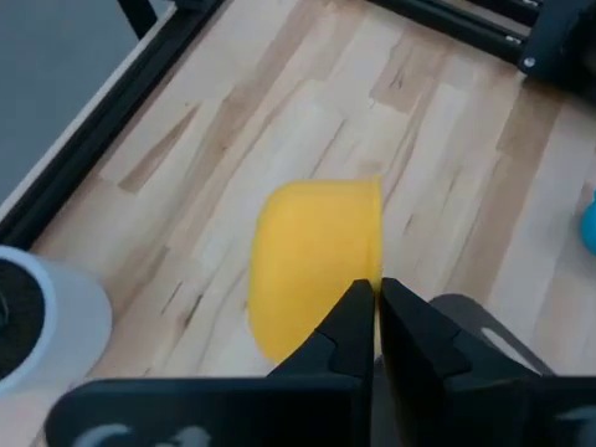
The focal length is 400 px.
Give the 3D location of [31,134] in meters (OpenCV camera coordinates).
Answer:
(-0.772, -0.259, 1.249)

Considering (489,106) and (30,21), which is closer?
(489,106)

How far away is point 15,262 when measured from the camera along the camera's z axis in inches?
10.84

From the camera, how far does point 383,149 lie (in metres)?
0.371

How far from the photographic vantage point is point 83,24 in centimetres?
138.4

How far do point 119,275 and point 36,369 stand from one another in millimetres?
96

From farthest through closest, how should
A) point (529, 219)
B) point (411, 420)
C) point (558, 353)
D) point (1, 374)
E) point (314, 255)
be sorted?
1. point (529, 219)
2. point (558, 353)
3. point (1, 374)
4. point (314, 255)
5. point (411, 420)

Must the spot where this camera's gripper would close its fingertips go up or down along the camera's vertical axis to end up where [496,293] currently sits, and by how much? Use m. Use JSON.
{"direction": "down", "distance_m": 0.038}

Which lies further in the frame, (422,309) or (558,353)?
(558,353)

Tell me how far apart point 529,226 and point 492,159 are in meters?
0.071

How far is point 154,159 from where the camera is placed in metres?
0.379

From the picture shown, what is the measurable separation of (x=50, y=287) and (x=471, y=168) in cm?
34.2

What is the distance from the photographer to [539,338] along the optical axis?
30.4cm

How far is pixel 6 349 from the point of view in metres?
0.258

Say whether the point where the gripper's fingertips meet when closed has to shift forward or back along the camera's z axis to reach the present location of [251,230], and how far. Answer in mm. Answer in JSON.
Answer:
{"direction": "forward", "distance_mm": 243}

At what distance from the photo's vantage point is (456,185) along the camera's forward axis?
354 mm

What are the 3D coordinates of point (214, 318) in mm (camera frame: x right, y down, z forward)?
(-66, 76, 327)

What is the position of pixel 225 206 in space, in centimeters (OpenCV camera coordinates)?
(-6.2, -1.5, 35.9)

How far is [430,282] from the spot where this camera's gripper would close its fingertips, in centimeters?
23.8

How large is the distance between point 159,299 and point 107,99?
0.192m

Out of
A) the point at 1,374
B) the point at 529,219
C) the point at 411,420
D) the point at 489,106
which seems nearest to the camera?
the point at 411,420

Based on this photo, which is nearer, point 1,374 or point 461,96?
point 1,374

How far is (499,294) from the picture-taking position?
0.319 metres

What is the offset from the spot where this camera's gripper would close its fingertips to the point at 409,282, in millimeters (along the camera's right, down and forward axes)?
(72, 29, 220)

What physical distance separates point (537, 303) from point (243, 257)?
24.8 centimetres

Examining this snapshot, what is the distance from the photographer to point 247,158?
0.375m

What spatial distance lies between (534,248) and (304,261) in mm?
294
